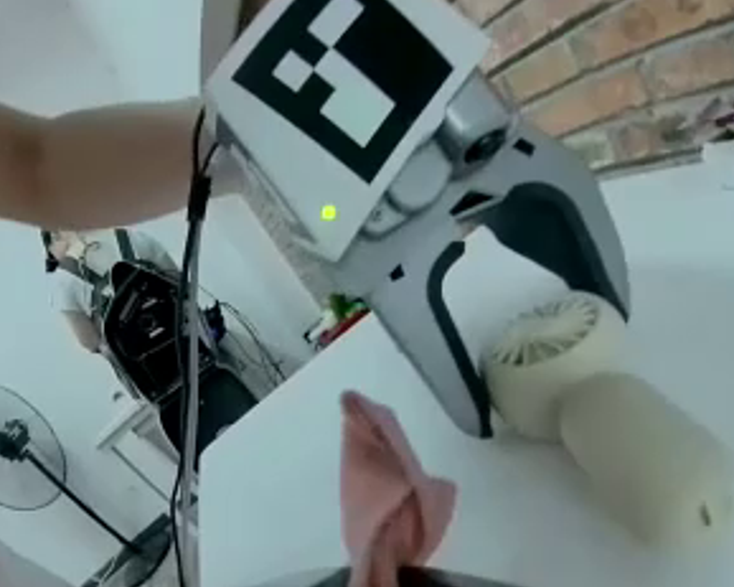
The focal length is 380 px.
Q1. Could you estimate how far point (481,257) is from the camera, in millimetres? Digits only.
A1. 460

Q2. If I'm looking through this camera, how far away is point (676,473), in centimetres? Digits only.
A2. 8.3

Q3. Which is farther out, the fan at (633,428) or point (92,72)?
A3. point (92,72)

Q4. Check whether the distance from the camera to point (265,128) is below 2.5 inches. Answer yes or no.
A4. no

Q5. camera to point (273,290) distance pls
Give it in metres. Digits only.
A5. 2.274

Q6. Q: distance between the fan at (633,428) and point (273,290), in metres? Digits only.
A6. 2.265

